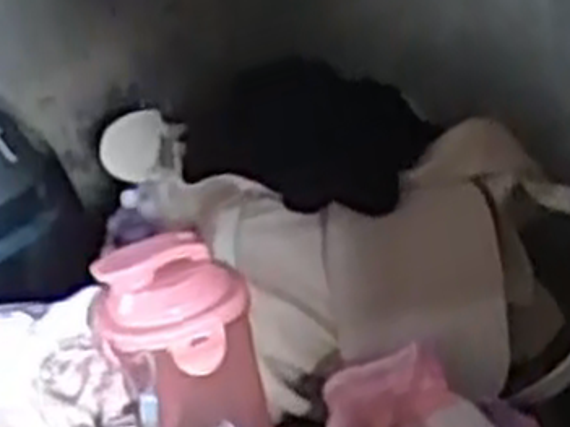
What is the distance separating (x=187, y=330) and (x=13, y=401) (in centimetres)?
11.5

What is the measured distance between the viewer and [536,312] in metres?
0.845

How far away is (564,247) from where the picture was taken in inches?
36.34

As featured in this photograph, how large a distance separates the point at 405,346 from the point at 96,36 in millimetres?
335

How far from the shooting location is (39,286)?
0.890 meters

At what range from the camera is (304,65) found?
93.6cm

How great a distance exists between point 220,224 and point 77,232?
0.118m

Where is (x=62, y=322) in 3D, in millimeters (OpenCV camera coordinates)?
(-121, 59, 697)

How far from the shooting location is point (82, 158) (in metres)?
1.021

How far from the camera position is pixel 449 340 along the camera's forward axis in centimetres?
79.8

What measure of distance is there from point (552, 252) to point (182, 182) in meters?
0.269

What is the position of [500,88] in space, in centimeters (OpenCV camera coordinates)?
(15.7, -9.1, 94.4)

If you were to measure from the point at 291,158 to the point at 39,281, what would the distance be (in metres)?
0.208

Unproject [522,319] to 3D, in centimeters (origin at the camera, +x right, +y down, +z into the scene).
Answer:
(15.2, 6.8, 82.5)

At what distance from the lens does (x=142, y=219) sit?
884 millimetres

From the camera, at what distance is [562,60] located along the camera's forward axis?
942 mm

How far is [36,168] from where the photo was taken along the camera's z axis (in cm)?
86.8
